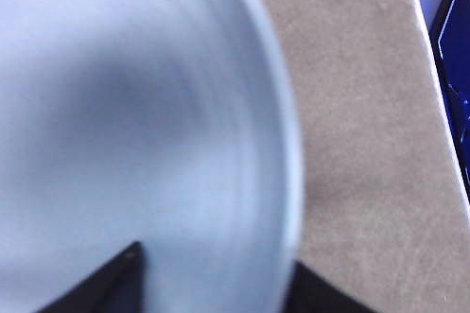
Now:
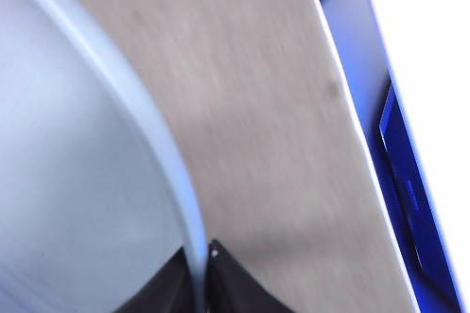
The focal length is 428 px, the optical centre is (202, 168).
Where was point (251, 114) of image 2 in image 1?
[299, 14]
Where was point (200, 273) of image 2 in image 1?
on the gripper
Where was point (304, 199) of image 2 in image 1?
[355, 109]
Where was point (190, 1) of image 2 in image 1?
out of view
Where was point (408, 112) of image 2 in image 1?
out of view
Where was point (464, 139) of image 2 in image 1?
out of view
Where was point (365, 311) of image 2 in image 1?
[414, 226]
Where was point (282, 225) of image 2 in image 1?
[328, 137]
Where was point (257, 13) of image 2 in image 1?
out of view
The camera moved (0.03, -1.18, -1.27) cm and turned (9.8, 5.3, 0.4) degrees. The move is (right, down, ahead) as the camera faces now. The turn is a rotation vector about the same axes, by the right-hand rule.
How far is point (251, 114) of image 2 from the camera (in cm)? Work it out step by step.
Match in image 1: (299, 14)
Lens distortion: small
Without the rotation = (299, 14) rotated by (-9.8, -5.3, -0.4) degrees = (254, 94)
Disparity in y = 94 - 114 = -20 px
Pixels from centre = 94 - 168 = -74 px
Depth = (focal length * move down - pixels from centre * move ahead) / disparity = (428 * (-1.18) - (-74) * (-1.27)) / (-20) = (-505.04 - 93.98) / (-20) = -599.02 / (-20) = 30.0 cm
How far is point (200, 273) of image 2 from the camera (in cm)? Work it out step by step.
Match in image 1: it moves with the camera, so can't triangulate
Estimated depth ≈ 11.6 cm
